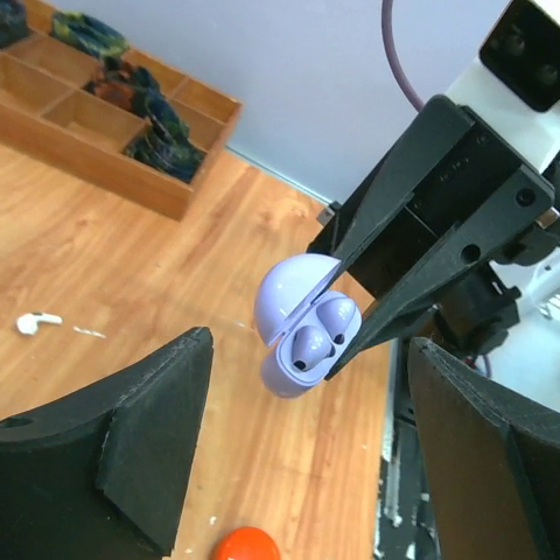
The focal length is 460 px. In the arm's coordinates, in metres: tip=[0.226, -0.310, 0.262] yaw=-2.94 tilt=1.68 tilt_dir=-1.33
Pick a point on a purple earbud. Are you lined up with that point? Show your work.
Purple earbud: at (336, 314)
Where the gripper would land if it went straight down: (293, 359)
Error right in the picture ~ 0.013 m
Error up in the picture ~ 0.020 m
Picture right, in the arm's axes = (cos(yaw), sin(yaw)) = (cos(-2.94), sin(-2.94)) = (-0.980, -0.200)
Picture up, in the arm's axes = (-sin(yaw), cos(yaw)) = (0.200, -0.980)
Move = error right * picture right + error up * picture up = 0.013 * (-0.980, -0.200) + 0.020 * (0.200, -0.980) = (-0.009, -0.022) m
Target = tip + move = (0.226, -0.310) + (-0.009, -0.022) = (0.217, -0.332) m
Length of the move = sqrt((-0.009)**2 + (-0.022)**2) = 0.024 m
Lined up (within 0.02 m)? 0.024 >= 0.02, so no
